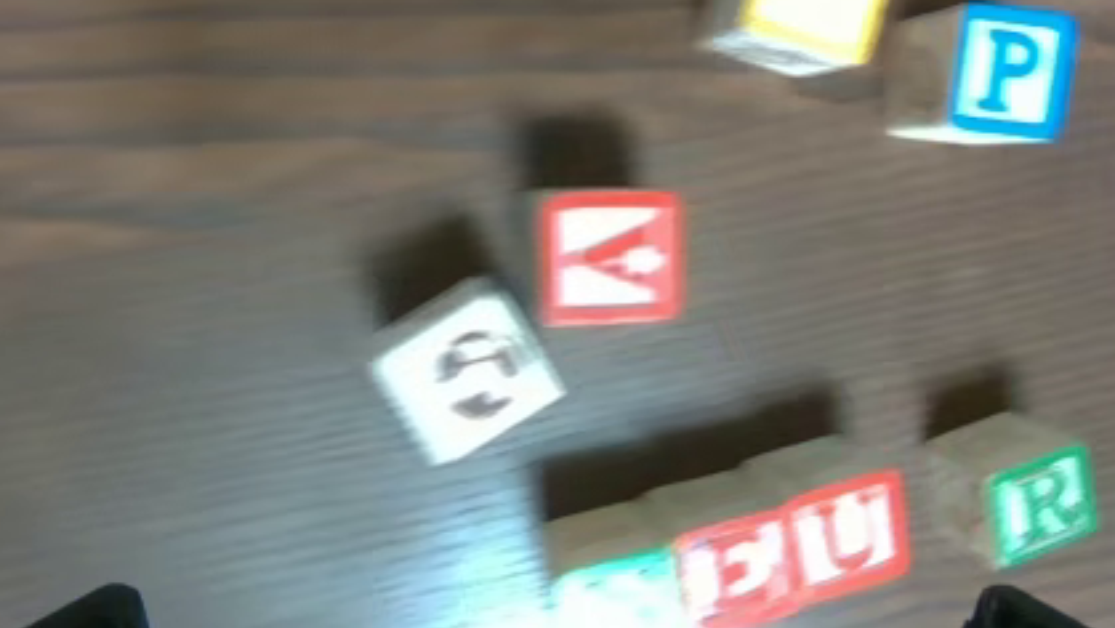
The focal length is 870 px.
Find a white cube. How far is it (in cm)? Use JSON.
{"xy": [464, 371], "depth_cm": 19.7}
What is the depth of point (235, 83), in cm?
20.6
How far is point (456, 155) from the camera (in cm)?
21.8
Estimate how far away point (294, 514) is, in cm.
22.7
